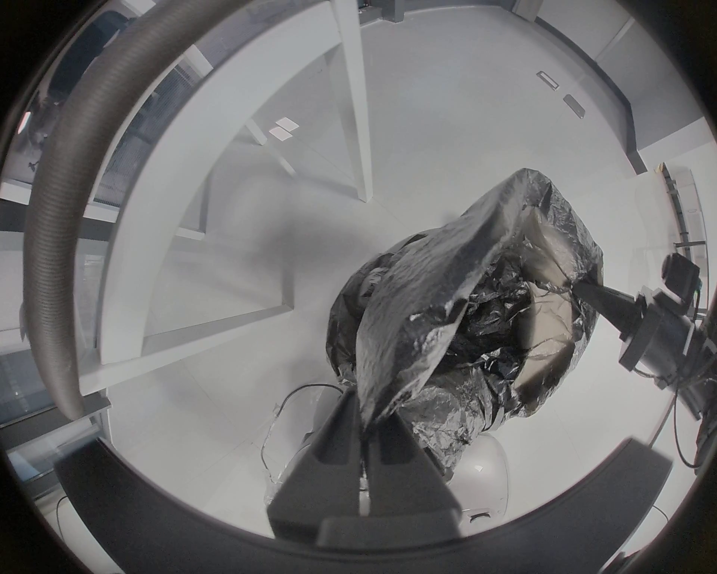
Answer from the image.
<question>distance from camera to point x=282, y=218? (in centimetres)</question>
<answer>about 45.1 cm</answer>
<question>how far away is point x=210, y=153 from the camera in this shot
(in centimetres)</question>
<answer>about 8.5 cm</answer>
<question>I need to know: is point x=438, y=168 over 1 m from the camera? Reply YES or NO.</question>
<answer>NO</answer>
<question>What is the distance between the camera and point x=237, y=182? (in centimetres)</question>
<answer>about 45.9 cm</answer>
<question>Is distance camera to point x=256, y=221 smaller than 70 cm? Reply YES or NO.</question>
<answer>YES</answer>
